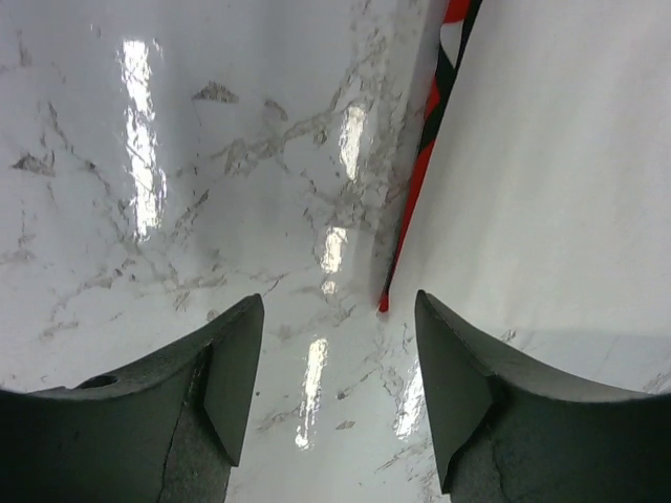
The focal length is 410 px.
**Question:** The cream cloth seen at (556, 178) is how far from the camera? [inches]
**Answer:** The cream cloth seen at (556, 178) is at a depth of 7.2 inches.

**Question:** Straight-line distance, the cream cloth seen at (556, 178) to the point at (15, 105)? [inches]
**Answer:** The segment joining the cream cloth seen at (556, 178) and the point at (15, 105) has a length of 8.0 inches.

**Question:** Give the depth of the point at (148, 56) relative to the camera. [inches]
**Answer:** As far as I can tell, the point at (148, 56) is 4.9 inches from the camera.

